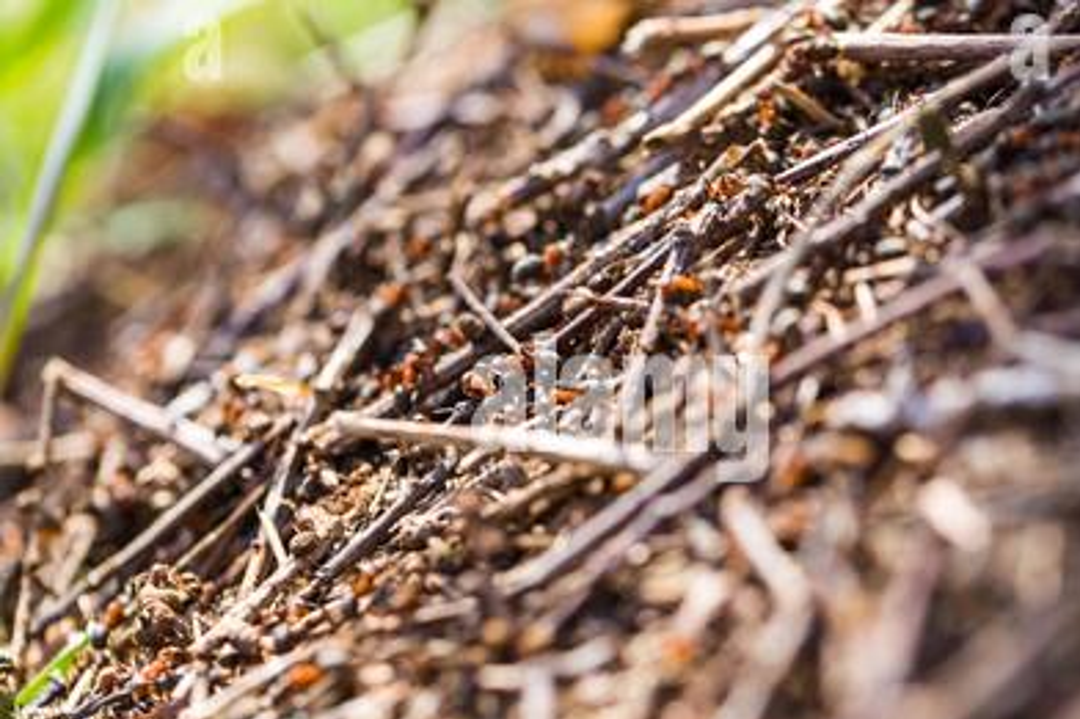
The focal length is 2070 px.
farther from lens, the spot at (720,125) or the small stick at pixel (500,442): The spot at (720,125).
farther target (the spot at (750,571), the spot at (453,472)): The spot at (453,472).
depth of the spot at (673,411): 36.7 cm.
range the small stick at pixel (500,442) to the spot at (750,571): 6.7 cm.
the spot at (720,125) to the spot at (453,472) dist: 10.6 cm.
